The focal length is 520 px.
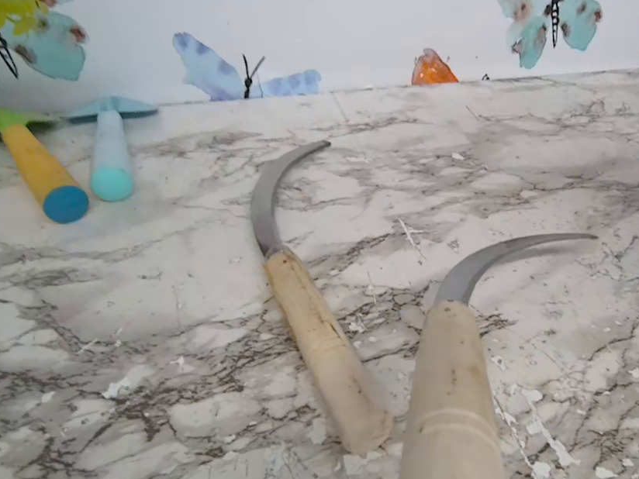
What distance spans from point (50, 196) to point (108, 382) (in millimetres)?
137

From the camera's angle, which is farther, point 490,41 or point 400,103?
point 490,41

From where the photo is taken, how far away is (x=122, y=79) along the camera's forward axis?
54.4 centimetres

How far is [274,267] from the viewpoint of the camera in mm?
310

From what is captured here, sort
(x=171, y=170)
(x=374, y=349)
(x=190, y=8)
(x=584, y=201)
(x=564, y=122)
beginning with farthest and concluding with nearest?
1. (x=190, y=8)
2. (x=564, y=122)
3. (x=171, y=170)
4. (x=584, y=201)
5. (x=374, y=349)

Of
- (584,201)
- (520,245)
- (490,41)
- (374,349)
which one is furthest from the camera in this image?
(490,41)

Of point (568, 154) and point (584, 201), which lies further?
point (568, 154)

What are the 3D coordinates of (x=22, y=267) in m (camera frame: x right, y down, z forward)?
(-0.166, 0.016, 0.350)

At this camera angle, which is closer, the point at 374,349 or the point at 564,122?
the point at 374,349

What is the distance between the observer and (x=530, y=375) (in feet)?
0.847

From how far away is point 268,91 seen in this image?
0.567 m

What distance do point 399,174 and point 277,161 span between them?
0.311 ft

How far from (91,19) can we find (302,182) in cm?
24.9

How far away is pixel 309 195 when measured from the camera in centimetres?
39.7

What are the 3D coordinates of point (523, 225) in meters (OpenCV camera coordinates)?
(0.148, -0.009, 0.356)

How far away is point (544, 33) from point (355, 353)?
485 millimetres

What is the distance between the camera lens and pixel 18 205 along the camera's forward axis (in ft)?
1.312

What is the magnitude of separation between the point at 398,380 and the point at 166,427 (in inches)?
4.31

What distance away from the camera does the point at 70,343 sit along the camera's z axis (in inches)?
11.84

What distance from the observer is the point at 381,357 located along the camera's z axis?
0.275 metres

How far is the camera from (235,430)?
0.252 meters

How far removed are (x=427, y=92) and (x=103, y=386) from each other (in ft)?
1.291

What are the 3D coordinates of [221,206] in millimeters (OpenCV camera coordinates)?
(-63, -21, 389)
